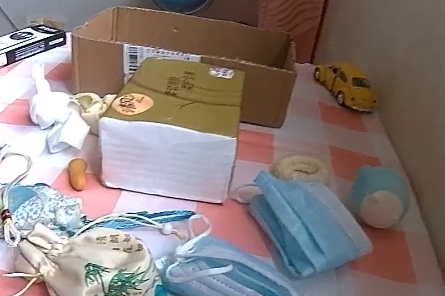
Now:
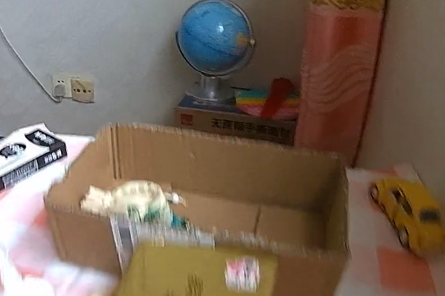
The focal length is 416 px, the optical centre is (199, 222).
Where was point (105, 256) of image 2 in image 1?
[112, 81]
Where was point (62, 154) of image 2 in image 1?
[63, 41]
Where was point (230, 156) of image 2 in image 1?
[206, 31]
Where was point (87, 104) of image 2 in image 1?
hidden
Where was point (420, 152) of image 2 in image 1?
[357, 56]
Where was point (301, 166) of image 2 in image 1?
[260, 39]
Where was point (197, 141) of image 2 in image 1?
[181, 19]
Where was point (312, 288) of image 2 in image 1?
[270, 100]
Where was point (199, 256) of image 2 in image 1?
[191, 63]
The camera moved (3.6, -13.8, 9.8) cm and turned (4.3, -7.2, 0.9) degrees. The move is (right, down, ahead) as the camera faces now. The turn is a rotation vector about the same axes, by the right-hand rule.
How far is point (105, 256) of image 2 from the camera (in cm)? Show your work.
In image 1: (112, 81)
Lens distortion: too large to triangulate
Estimated depth ~ 31.7 cm
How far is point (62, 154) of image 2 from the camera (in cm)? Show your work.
In image 1: (63, 41)
Lens distortion: too large to triangulate
Estimated depth ~ 48.8 cm
